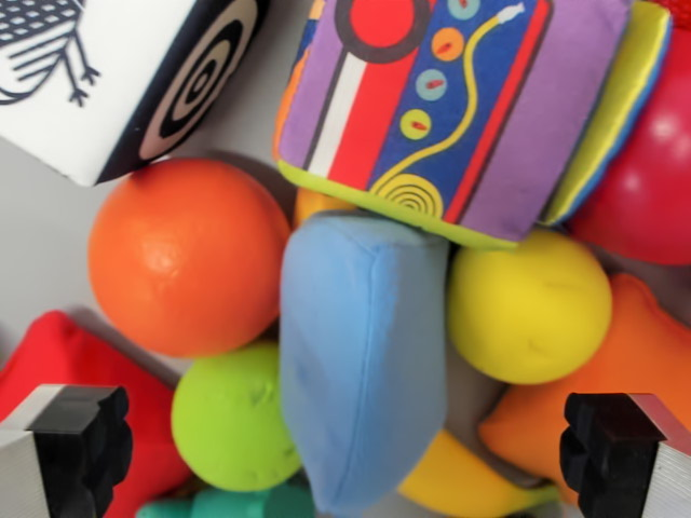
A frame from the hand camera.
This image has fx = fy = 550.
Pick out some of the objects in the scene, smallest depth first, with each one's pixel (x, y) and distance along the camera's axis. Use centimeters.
- blue fabric block: [363, 383]; 13.0 cm
- black and white cube: [97, 91]; 15.0 cm
- red ball: [640, 209]; 17.2 cm
- orange ball: [185, 256]; 17.5 cm
- yellow ball: [534, 312]; 19.1 cm
- lime green ball: [229, 426]; 20.3 cm
- orange fabric star: [644, 350]; 22.2 cm
- red fabric toy: [54, 349]; 22.4 cm
- yellow toy banana: [449, 480]; 24.3 cm

